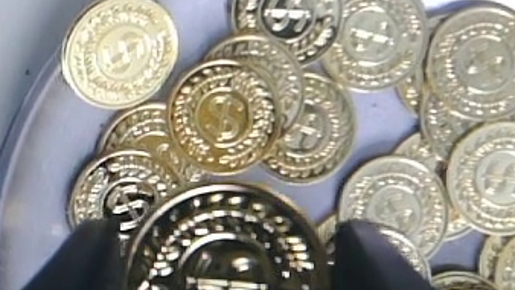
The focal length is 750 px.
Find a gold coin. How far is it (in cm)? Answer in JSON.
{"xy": [221, 112], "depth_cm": 22.4}
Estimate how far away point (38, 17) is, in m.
0.226
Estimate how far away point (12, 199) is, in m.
0.214
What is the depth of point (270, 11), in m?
0.226
